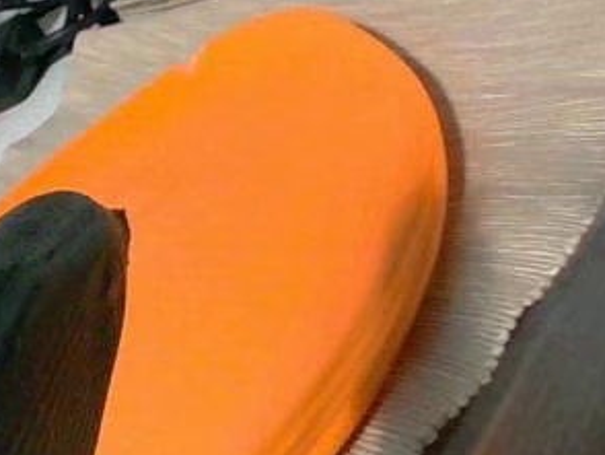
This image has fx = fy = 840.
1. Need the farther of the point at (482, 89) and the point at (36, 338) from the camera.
point at (482, 89)
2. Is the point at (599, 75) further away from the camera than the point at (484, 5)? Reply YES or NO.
NO
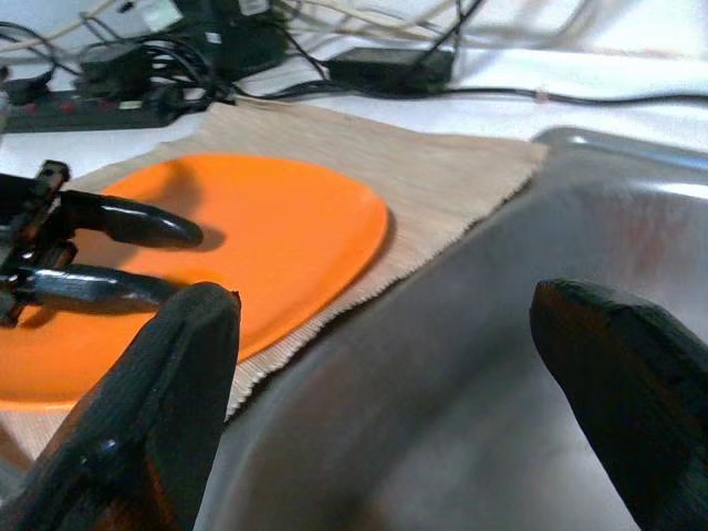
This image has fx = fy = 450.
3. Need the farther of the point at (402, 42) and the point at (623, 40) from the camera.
point at (402, 42)
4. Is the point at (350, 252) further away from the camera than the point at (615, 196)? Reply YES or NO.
NO
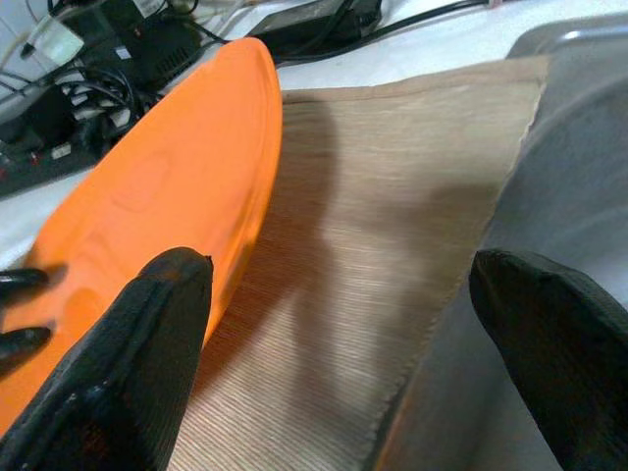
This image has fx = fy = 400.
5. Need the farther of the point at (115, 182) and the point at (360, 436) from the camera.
point at (115, 182)
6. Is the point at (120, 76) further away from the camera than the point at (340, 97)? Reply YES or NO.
YES
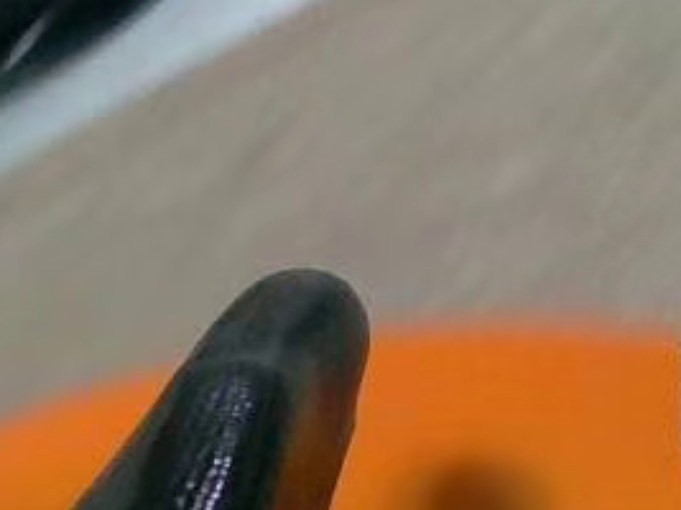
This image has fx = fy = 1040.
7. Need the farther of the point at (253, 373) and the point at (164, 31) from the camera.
point at (164, 31)
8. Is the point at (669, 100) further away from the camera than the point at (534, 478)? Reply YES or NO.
YES
